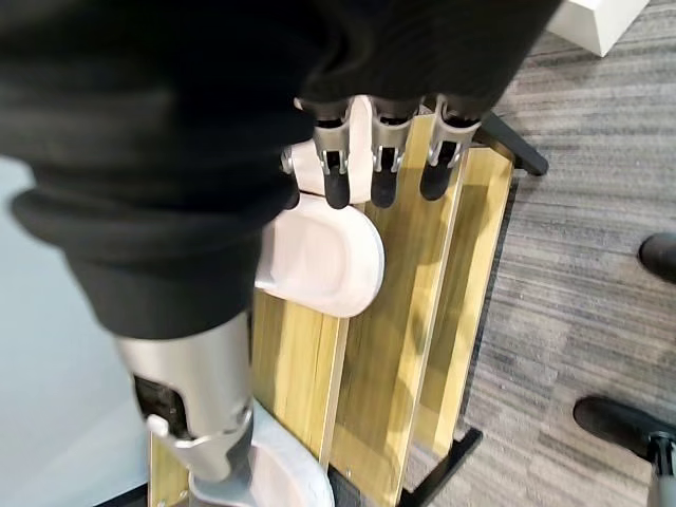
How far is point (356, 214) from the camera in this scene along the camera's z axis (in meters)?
0.248

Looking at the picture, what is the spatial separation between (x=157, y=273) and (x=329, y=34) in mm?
44

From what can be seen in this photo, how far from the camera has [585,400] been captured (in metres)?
0.525

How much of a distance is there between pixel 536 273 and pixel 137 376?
0.653 metres

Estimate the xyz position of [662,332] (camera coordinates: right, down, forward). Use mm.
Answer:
(483, 87, 466)

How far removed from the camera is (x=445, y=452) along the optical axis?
23.38 inches

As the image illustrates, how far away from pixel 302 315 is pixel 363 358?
19.3 centimetres

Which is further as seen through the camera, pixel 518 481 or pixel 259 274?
pixel 518 481

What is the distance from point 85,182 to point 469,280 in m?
0.586

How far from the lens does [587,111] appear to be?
1.676 feet

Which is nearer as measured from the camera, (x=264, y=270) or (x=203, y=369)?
(x=203, y=369)

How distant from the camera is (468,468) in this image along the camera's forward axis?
0.673m

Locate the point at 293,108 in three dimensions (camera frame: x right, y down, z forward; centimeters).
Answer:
(-0.5, -2.6, 5.3)

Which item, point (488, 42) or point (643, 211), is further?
point (643, 211)

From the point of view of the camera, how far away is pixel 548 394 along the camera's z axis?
1.869ft

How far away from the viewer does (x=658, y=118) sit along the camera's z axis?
0.456 m

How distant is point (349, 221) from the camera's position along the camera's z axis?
24.8 cm

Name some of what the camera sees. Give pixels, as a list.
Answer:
- pale slipper (316, 264)
